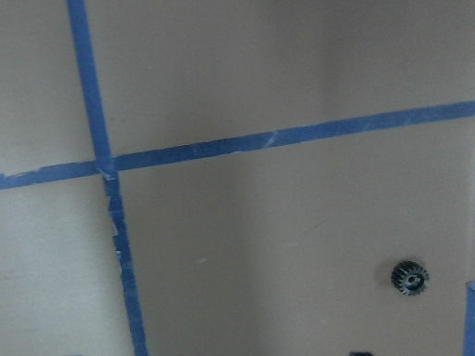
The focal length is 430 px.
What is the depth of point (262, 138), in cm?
27.1
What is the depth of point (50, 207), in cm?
27.6
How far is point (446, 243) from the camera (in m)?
0.297
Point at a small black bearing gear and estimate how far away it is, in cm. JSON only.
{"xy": [410, 277], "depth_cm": 29.9}
